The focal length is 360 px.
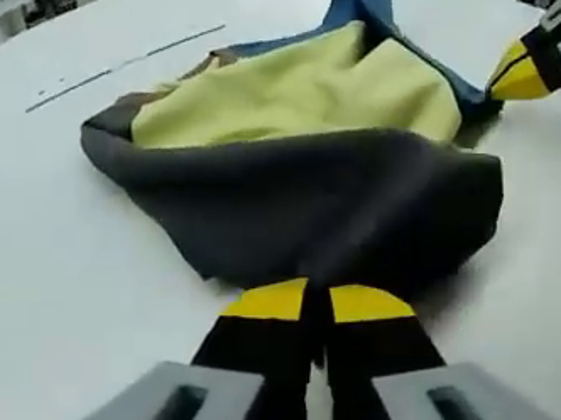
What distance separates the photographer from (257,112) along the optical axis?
0.258 m

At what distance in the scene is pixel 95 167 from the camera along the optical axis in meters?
0.253

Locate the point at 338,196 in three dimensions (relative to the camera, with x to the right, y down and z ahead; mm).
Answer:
(23, -5, 141)

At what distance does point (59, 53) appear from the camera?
467mm

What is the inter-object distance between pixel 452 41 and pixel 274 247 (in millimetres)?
344

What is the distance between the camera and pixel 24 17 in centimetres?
321.6

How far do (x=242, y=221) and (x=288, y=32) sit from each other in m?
0.318

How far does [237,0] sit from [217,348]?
1.903 ft

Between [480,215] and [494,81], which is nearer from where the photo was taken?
[480,215]

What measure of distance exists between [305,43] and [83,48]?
402mm

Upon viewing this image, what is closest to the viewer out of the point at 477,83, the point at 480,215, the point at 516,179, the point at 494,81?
the point at 480,215

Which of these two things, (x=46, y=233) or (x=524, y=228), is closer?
(x=524, y=228)

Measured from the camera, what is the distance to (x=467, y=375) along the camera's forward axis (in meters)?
0.062

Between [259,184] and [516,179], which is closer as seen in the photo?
[259,184]

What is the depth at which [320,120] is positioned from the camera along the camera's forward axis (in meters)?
0.224

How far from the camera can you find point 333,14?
324 mm

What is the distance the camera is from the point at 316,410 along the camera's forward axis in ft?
0.422

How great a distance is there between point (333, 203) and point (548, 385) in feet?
0.432

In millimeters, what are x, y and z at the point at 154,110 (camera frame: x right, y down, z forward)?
(-99, -73, 257)

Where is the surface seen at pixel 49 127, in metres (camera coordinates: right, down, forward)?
(-0.240, -0.070, 0.306)

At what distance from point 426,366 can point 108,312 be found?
0.159 metres

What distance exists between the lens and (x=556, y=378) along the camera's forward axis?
0.367 ft

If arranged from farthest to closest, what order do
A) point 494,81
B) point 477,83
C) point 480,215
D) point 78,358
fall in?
point 477,83
point 494,81
point 78,358
point 480,215
